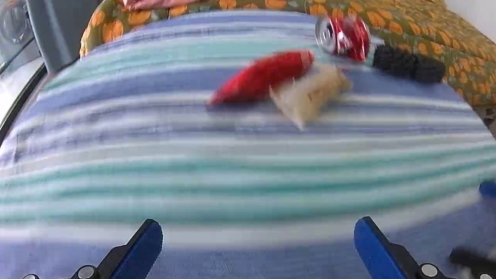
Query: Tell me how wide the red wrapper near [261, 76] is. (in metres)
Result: 0.031
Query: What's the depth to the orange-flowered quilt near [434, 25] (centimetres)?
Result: 52.0
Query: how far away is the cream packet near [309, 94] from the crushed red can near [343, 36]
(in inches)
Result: 4.8
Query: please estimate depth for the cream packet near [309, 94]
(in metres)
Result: 0.197
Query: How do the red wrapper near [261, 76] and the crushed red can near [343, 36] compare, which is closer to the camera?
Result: red wrapper
